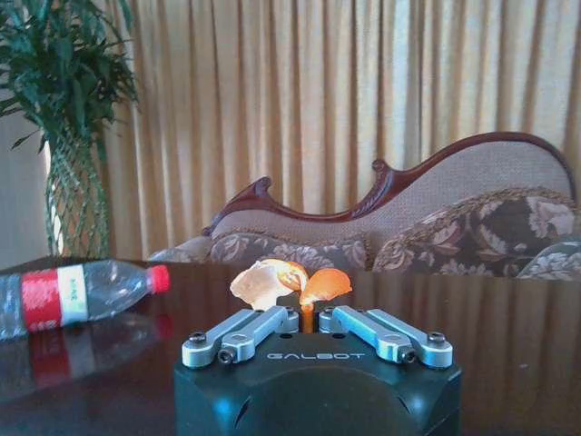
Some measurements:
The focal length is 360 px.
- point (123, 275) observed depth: 0.41 metres
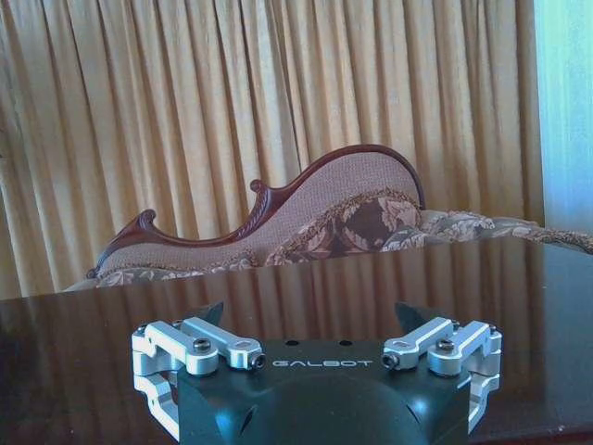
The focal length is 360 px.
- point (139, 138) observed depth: 2.25 metres
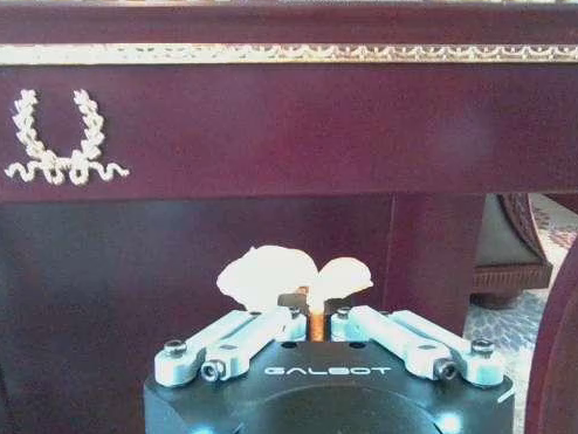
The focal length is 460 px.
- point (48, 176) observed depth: 0.35 metres
